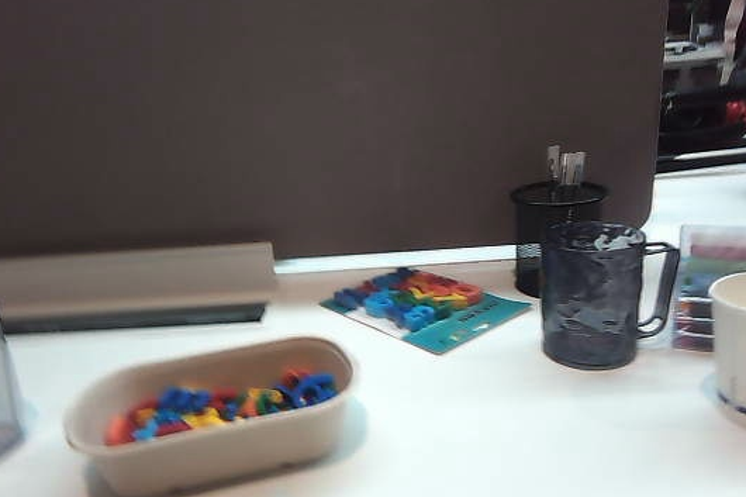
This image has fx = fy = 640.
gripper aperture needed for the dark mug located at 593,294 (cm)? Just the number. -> 10.5
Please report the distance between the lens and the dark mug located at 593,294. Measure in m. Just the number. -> 0.477
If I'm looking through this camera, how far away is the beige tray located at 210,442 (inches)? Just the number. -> 15.2
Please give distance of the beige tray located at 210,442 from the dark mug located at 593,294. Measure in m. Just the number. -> 0.293
